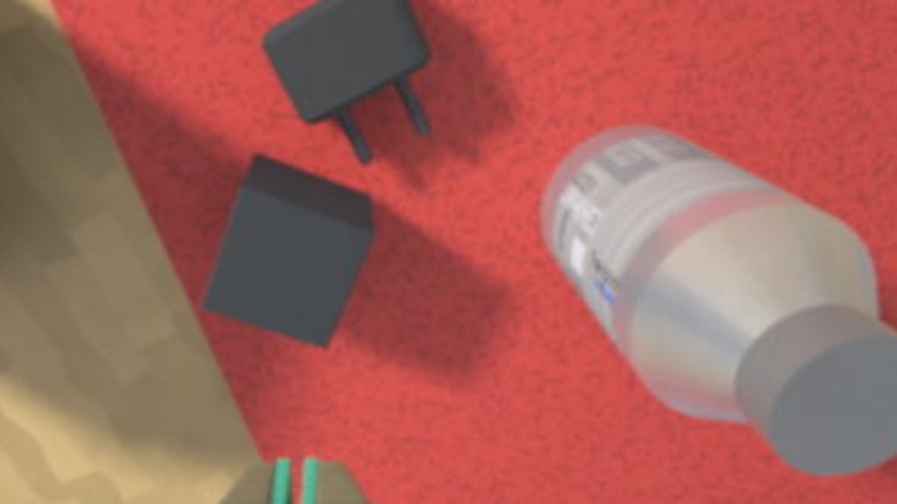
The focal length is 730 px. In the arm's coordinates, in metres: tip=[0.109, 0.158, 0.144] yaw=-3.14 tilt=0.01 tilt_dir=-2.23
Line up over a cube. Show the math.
Cube: at (290, 252)
Where the gripper would land: (313, 301)
Error right in the image ~ -0.006 m
Error up in the image ~ 0.015 m
Image right, in the arm's axes = (cos(yaw), sin(yaw)) = (cos(-3.14), sin(-3.14)) = (-1.000, -0.002)
Image up, in the arm's axes = (-sin(yaw), cos(yaw)) = (0.002, -1.000)
Move = error right * image right + error up * image up = -0.006 * (-1.000, -0.002) + 0.015 * (0.002, -1.000) = (0.006, -0.015) m
Target = tip + move = (0.109, 0.158) + (0.006, -0.015) = (0.115, 0.143) m
Distance to move = sqrt(0.006**2 + (-0.015)**2) = 0.016 m
Lined up before moving (within 0.02 m)? 0.016 < 0.02, so yes
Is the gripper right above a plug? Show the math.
Plug: at (351, 53)
Where the gripper would land: (313, 301)
Error right in the image ~ 0.012 m
Error up in the image ~ 0.066 m
Image right, in the arm's axes = (cos(yaw), sin(yaw)) = (cos(-3.14), sin(-3.14)) = (-1.000, -0.002)
Image up, in the arm's axes = (-sin(yaw), cos(yaw)) = (0.002, -1.000)
Move = error right * image right + error up * image up = 0.012 * (-1.000, -0.002) + 0.066 * (0.002, -1.000) = (-0.012, -0.066) m
Target = tip + move = (0.109, 0.158) + (-0.012, -0.066) = (0.097, 0.092) m
Distance to move = sqrt((-0.012)**2 + (-0.066)**2) = 0.067 m
Lined up (within 0.02 m)? 0.067 >= 0.02, so no
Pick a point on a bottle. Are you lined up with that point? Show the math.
Bottle: at (737, 299)
Where the gripper would land: (313, 301)
Error right in the image ~ 0.088 m
Error up in the image ~ 0.026 m
Image right, in the arm's axes = (cos(yaw), sin(yaw)) = (cos(-3.14), sin(-3.14)) = (-1.000, -0.002)
Image up, in the arm's axes = (-sin(yaw), cos(yaw)) = (0.002, -1.000)
Move = error right * image right + error up * image up = 0.088 * (-1.000, -0.002) + 0.026 * (0.002, -1.000) = (-0.088, -0.026) m
Target = tip + move = (0.109, 0.158) + (-0.088, -0.026) = (0.021, 0.132) m
Distance to move = sqrt((-0.088)**2 + (-0.026)**2) = 0.092 m
Lined up (within 0.02 m)? 0.092 >= 0.02, so no
